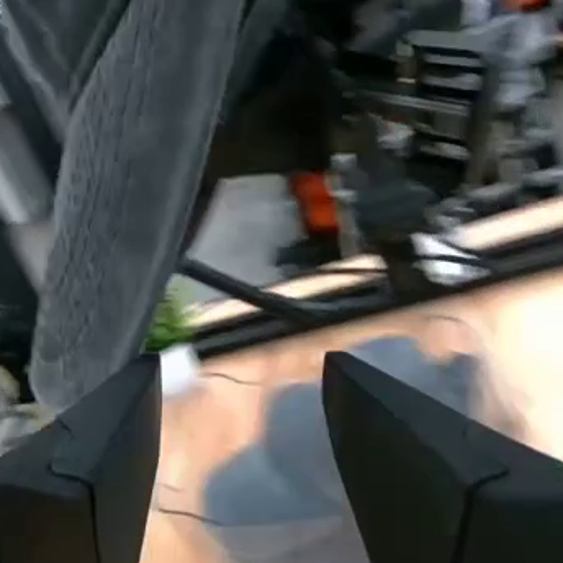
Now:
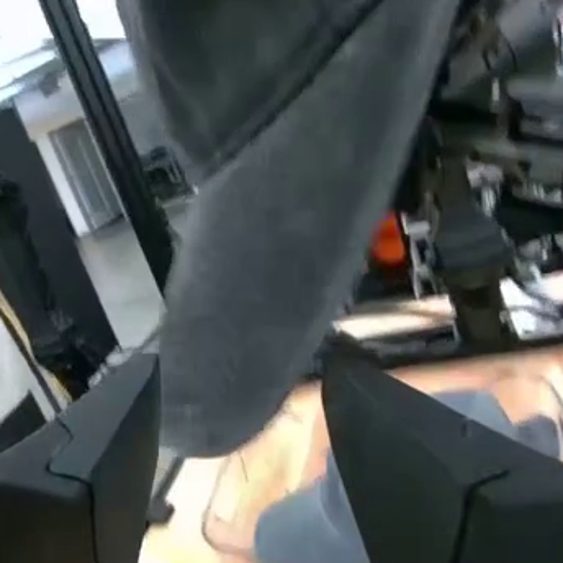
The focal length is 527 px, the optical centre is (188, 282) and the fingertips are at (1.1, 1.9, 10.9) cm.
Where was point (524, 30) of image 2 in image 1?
out of view
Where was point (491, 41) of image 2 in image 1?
out of view
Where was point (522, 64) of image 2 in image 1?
[429, 20]
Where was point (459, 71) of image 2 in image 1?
[368, 24]
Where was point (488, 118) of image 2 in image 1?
[390, 71]
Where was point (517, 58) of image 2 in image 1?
[424, 13]
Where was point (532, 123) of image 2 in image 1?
[435, 77]
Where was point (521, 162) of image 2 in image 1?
[424, 114]
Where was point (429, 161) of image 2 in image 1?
[337, 117]
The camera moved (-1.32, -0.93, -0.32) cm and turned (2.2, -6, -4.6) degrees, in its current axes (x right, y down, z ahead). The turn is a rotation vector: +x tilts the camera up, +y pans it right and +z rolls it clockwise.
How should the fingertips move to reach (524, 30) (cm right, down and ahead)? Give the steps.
Match in image 1: out of view, so can't triangulate
Estimated depth ≈ 26.5 cm
Right of the camera ≈ 17.1 cm
Down from the camera ≈ -12.9 cm
Offset = (right, down, depth) - fingertips = (17.1, -12.9, 26.5) - (1.1, 1.9, 10.9) = (16.0, -14.8, 15.6) cm
Would the fingertips close on that exact spot? no
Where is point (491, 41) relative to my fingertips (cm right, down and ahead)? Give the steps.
Match in image 1: out of view, so can't triangulate
Estimated depth ≈ 25.3 cm
Right of the camera ≈ 14.8 cm
Down from the camera ≈ -11.7 cm
Offset = (right, down, depth) - fingertips = (14.8, -11.7, 25.3) - (1.1, 1.9, 10.9) = (13.7, -13.6, 14.4) cm
Would the fingertips close on that exact spot? no
